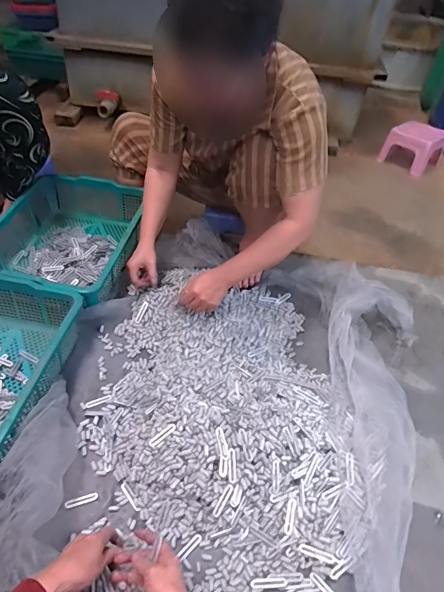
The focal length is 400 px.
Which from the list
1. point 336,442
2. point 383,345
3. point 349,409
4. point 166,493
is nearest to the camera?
point 166,493

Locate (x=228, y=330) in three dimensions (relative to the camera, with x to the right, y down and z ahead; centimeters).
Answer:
(1.4, 8.7, 98.3)

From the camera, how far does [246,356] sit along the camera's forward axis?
939mm

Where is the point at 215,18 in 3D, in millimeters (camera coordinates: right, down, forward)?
(-14, -449, 707)

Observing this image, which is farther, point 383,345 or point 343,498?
point 383,345

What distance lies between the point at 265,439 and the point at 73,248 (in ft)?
2.581

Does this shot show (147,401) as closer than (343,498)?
No

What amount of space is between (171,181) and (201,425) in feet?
2.243

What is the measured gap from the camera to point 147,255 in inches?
42.84

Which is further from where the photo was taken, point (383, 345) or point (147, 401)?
point (383, 345)

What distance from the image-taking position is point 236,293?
1.116 m

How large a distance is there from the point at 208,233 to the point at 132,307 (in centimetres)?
38.1

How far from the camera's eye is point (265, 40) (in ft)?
2.520

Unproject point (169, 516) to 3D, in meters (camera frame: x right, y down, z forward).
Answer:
(-0.092, 0.390, 0.663)

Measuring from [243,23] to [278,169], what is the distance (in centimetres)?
27.8

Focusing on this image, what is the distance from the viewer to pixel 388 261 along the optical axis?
1657mm

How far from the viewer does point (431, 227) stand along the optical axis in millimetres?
1877

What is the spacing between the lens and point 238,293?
3.679ft

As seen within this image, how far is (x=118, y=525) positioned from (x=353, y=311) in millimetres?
684

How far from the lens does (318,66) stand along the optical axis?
233.3cm

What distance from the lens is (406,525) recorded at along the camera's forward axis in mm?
684

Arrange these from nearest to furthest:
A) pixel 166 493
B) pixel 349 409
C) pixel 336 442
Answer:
pixel 166 493
pixel 336 442
pixel 349 409

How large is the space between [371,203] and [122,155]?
123.5 cm
